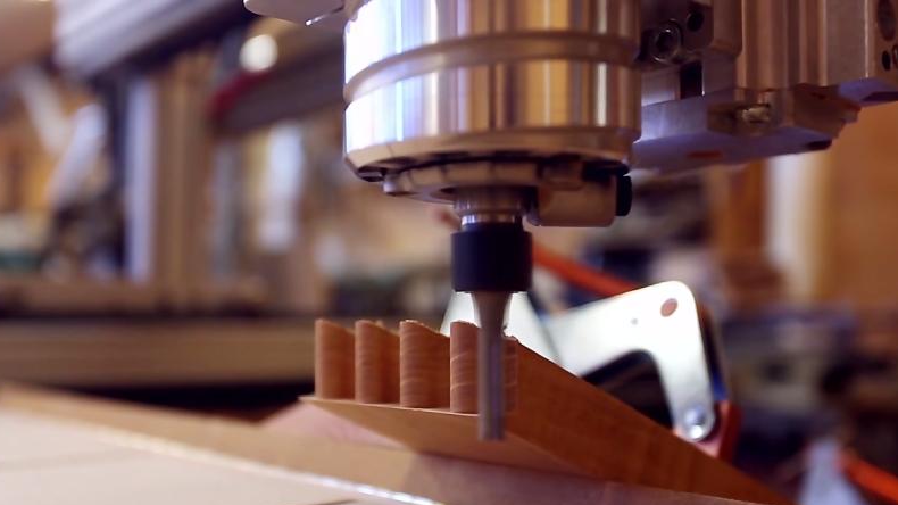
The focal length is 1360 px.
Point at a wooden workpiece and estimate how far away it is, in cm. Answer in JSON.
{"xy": [543, 425], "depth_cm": 41.8}
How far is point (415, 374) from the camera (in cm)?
40.8
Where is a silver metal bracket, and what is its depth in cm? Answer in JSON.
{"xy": [624, 337], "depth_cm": 47.9}
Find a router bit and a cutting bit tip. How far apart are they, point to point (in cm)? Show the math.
Router bit: pixel (491, 283), depth: about 34.9 cm
Cutting bit tip: pixel (491, 362), depth: about 34.9 cm
Gap in the image plane: about 2.0 cm
Depth gap = 34.9 - 34.9 = 0.0 cm
Straight-line distance = sqrt(gap in the image plane^2 + depth gap^2) = sqrt(2.0^2 + 0.0^2) = 2.0 cm
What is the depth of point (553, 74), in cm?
34.2
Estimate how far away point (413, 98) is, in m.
0.350
